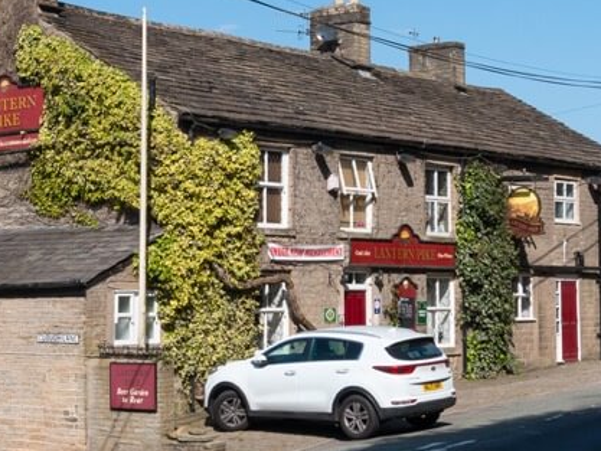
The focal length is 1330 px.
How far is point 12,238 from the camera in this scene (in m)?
28.1

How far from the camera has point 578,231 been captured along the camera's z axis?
37.6 metres

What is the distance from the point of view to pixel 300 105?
1190 inches

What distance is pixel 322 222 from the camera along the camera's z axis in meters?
29.4

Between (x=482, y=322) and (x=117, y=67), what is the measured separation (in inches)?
466

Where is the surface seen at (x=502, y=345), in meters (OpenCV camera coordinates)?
(5.13, 3.04, 33.94)

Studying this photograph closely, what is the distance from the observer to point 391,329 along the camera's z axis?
22732 millimetres

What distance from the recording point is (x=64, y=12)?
29.3 metres

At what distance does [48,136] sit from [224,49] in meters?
6.13

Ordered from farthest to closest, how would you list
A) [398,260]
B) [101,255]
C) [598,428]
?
[398,260]
[101,255]
[598,428]

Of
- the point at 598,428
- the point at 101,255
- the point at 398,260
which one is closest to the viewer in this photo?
the point at 598,428

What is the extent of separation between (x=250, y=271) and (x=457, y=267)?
7.79 m

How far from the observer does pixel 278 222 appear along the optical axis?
2856 centimetres

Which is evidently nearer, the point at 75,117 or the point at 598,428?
the point at 598,428

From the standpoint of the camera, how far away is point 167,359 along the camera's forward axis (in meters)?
24.9

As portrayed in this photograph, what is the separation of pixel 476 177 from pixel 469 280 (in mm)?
2610

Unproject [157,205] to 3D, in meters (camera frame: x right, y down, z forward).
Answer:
(-2.81, -0.40, 26.15)

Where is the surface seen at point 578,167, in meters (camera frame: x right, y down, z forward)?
(7.83, -1.62, 37.51)

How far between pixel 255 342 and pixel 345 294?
3.29 meters

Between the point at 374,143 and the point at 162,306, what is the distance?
7.69 m

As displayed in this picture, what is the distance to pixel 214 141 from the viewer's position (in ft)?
87.8

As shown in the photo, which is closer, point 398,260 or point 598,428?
point 598,428

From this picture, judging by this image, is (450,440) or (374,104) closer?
(450,440)
